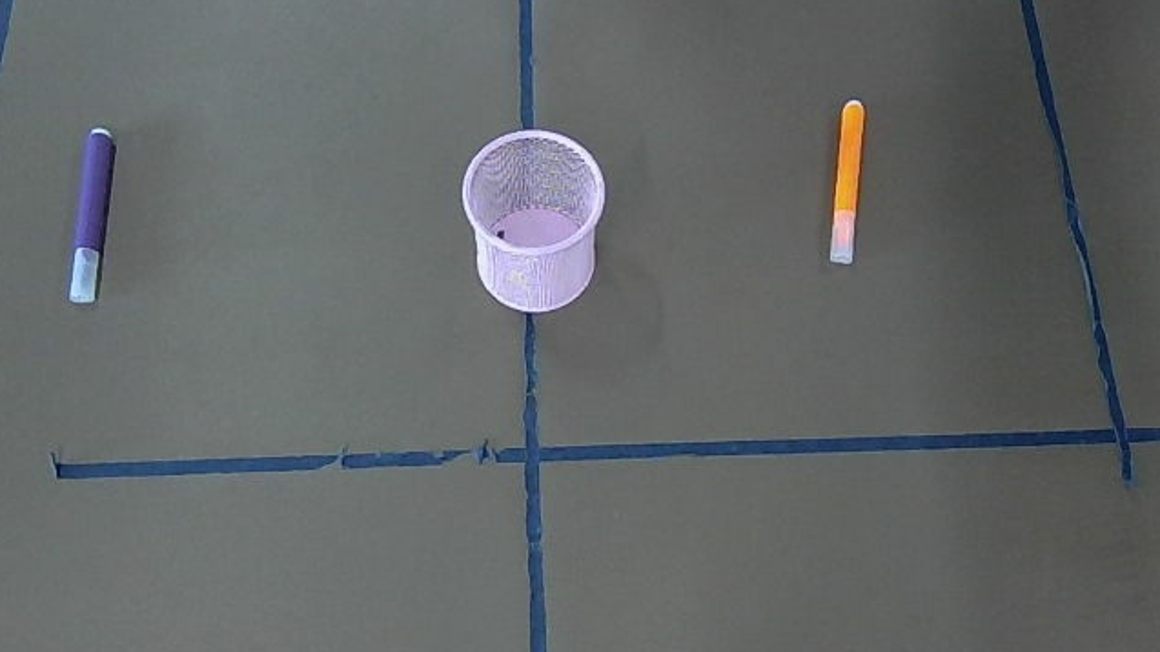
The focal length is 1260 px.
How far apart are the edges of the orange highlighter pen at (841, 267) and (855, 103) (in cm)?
13.2
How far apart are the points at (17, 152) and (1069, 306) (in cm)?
76.5
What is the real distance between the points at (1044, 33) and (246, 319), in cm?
64.8
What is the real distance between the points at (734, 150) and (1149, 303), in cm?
31.7
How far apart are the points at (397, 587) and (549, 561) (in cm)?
9.7
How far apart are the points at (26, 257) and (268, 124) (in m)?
0.191
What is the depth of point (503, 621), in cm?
78.8
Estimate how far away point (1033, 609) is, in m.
0.809
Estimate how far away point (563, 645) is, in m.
0.780
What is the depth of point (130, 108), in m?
0.927
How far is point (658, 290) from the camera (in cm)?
88.6
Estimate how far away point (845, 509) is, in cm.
82.8
